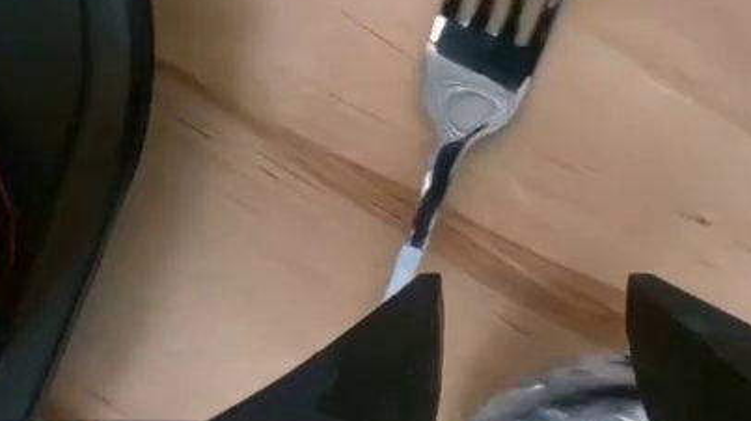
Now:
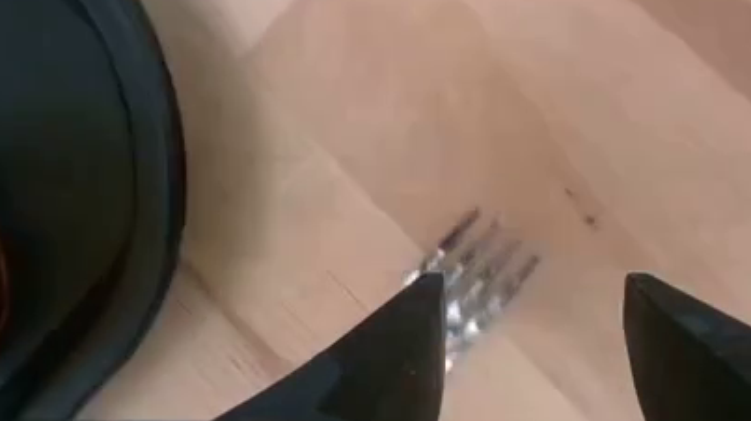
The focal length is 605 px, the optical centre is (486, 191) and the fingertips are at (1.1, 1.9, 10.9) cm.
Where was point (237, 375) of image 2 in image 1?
[279, 189]
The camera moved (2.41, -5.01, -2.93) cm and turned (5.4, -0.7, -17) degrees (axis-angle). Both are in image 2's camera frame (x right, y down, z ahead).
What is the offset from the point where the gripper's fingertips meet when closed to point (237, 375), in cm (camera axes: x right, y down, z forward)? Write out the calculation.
Same point in image 1: (279, 189)
Lens distortion: small
Corrected for the turn = (279, 189) rotated by (-5.4, 0.7, 17) degrees = (288, 186)
Disparity in y = 186 - 375 = -189 px
Pixels from centre = 186 - 191 = -5 px
Depth = (focal length * move down - pixels from centre * move ahead) / disparity = (605 * (-5.01) - (-5) * (-2.93)) / (-189) = (-3031.05 - 14.65) / (-189) = -3045.7 / (-189) = 16.1 cm
Right of the camera = (x - centre x) * depth / focal length = (237 - 486) * 16.1 / 605 = -6.6 cm
Down from the camera = (y - centre y) * depth / focal length = (375 - 191) * 16.1 / 605 = 4.9 cm
From the fingertips = (right, down, depth) - fingertips = (-6.6, 4.9, 16.1) - (1.1, 1.9, 10.9) = (-7.7, 3.0, 5.2) cm
Would the fingertips close on that exact spot? no
